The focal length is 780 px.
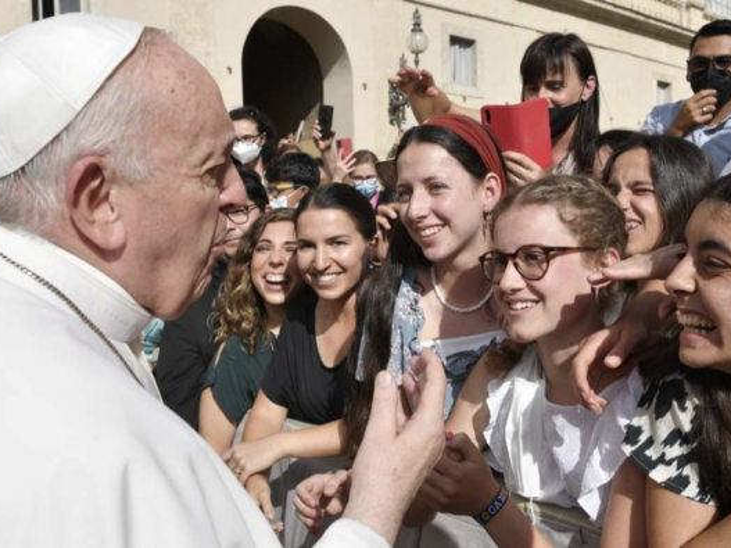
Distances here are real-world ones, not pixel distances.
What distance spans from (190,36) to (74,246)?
13.1m

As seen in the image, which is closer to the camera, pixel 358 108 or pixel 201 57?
pixel 201 57

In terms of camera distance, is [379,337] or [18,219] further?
[379,337]

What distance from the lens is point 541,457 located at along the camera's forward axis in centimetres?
226

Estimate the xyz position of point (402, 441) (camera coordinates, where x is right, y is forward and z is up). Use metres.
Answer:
(0.08, 1.63, -0.35)

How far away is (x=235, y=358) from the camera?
3686 mm

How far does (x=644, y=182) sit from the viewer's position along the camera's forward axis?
8.89 feet

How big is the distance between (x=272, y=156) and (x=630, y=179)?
4.56 m

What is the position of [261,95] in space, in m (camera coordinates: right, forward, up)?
(-2.51, 18.83, 4.31)

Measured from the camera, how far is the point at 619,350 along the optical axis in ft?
6.67

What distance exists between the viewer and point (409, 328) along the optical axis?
2908mm

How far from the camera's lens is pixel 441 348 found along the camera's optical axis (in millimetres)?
2837

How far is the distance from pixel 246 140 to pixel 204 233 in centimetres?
464

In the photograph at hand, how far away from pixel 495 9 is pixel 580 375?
60.6ft

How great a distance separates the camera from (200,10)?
13791 mm

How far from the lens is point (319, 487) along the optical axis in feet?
6.64

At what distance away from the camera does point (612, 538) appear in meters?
1.88

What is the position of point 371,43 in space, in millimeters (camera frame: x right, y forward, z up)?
(118, 16438, 4856)

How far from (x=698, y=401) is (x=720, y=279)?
0.30 m

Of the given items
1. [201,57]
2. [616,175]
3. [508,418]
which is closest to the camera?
[508,418]

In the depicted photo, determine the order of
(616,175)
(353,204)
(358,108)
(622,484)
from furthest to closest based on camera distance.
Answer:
1. (358,108)
2. (353,204)
3. (616,175)
4. (622,484)

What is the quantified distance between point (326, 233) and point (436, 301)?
0.69 m

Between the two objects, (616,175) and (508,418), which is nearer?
(508,418)
